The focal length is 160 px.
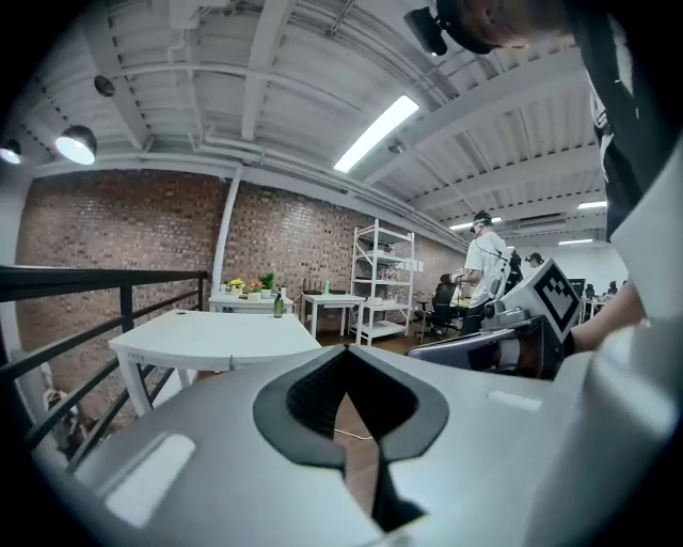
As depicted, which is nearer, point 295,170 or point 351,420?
point 351,420

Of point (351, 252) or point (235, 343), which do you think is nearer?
point (235, 343)

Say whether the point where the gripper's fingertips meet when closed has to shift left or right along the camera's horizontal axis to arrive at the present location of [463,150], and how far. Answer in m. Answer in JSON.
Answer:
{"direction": "right", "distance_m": 1.713}

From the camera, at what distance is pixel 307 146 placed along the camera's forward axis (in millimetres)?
2026

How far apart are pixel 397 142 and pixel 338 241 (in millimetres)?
1743

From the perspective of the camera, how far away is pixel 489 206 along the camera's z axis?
301.7 centimetres

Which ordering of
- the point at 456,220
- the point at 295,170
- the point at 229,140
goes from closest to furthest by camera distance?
1. the point at 229,140
2. the point at 295,170
3. the point at 456,220

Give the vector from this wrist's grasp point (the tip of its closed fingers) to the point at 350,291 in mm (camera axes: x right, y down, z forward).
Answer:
(121, 301, 2747)

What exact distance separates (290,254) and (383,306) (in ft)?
5.40

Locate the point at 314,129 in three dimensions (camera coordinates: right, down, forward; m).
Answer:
(-0.379, -1.850, 1.705)

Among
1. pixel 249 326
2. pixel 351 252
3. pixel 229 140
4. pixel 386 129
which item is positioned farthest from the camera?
pixel 351 252

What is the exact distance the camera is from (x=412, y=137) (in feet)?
4.97

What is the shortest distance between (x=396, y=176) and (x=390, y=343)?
9.584 feet

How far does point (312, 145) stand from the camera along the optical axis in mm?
2004

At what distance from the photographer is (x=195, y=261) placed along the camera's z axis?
1.70m

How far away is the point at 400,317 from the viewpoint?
3572 millimetres

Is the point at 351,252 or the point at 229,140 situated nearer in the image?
the point at 229,140

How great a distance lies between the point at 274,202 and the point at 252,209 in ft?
1.16

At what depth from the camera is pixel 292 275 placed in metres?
2.36

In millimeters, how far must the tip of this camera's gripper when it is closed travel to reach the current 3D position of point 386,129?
1780

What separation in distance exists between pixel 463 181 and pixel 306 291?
3331mm

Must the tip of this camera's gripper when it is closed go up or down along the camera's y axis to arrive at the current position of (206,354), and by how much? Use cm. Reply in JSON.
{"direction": "down", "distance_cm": 20.2}

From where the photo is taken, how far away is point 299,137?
6.009 feet

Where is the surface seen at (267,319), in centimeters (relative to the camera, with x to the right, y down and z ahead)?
(-42.7, 27.5, 84.3)

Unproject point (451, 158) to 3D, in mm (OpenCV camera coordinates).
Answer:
(1657, -1721, 1902)

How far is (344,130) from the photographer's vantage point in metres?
1.72

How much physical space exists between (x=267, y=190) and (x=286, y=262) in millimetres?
1135
